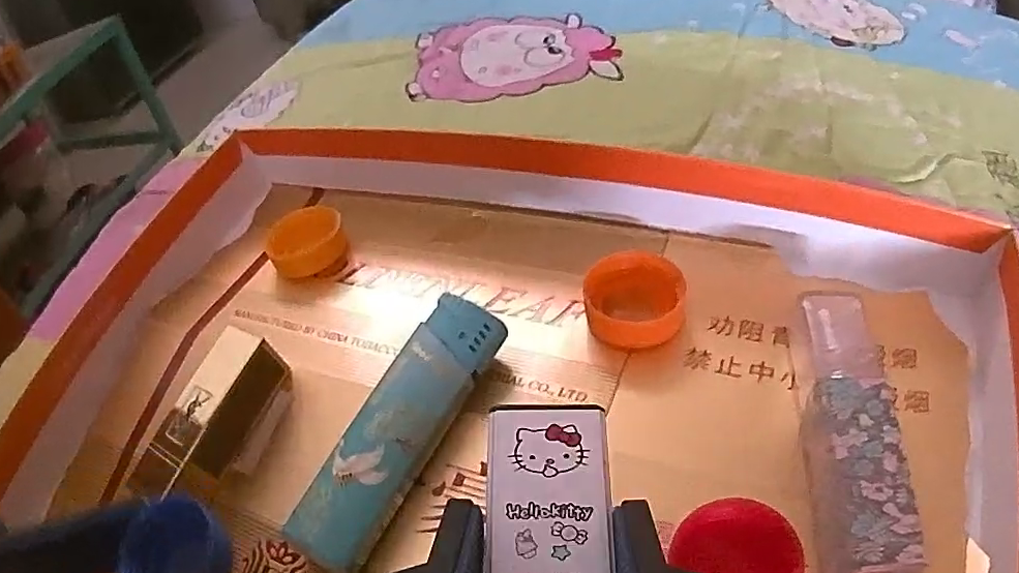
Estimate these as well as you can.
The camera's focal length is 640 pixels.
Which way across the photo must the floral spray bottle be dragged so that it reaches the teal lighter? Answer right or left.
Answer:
left
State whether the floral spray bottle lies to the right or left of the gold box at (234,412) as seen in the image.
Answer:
right
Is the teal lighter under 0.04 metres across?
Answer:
yes
